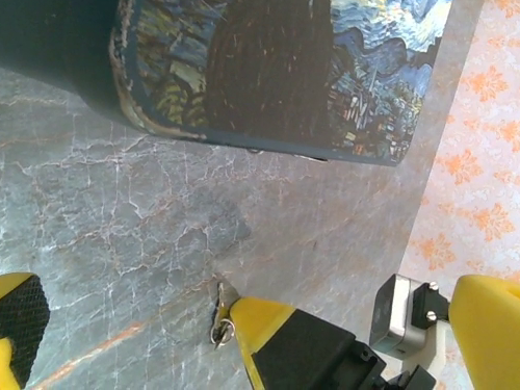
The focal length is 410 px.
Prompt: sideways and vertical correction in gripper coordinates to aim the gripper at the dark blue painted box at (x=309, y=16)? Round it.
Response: right 1 cm, up 6 cm

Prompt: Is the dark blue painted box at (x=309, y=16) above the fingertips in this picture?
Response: yes

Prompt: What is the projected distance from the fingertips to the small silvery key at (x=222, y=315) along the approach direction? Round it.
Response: 11 cm

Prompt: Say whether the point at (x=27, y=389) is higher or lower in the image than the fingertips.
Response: lower

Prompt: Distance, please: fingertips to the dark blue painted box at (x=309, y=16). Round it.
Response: 7 cm

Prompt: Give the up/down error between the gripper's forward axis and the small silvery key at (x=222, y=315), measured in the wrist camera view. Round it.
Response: down 13 cm

